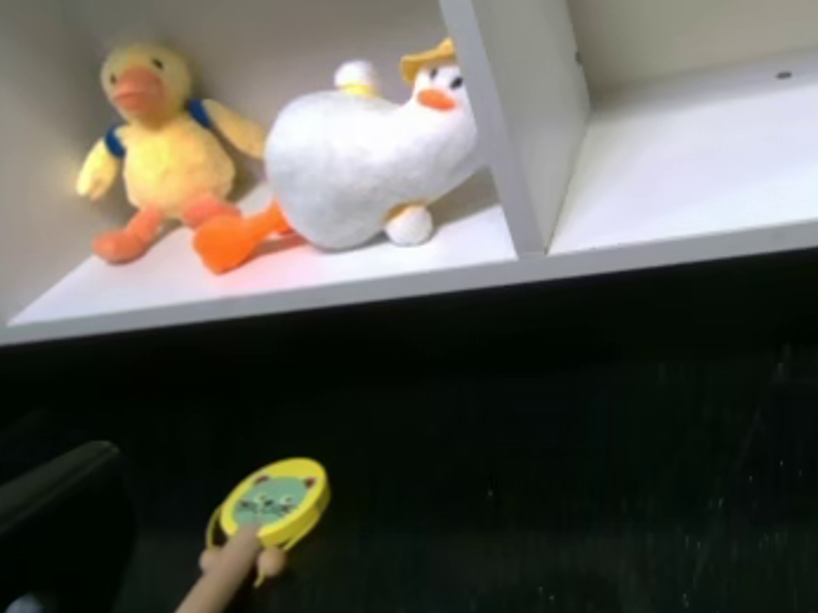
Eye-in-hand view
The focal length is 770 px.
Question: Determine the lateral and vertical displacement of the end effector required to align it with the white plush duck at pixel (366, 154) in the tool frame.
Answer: 6.6 cm left and 6.3 cm down

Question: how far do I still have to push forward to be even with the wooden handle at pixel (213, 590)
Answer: 12.7 cm

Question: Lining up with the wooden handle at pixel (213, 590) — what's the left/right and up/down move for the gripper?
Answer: 11.8 cm left and 19.9 cm down

